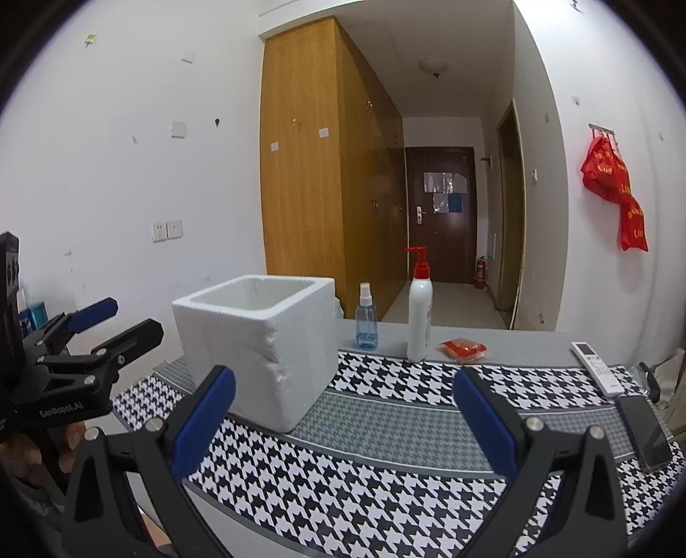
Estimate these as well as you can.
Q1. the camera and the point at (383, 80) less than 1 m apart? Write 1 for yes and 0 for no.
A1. 0

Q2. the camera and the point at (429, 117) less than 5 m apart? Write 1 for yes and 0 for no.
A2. 1

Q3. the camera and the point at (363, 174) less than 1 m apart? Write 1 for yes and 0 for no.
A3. 0

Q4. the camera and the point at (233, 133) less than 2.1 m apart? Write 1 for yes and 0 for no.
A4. 1

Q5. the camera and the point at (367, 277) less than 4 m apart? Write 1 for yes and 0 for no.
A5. 1

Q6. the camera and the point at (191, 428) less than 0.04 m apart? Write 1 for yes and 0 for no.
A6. 0

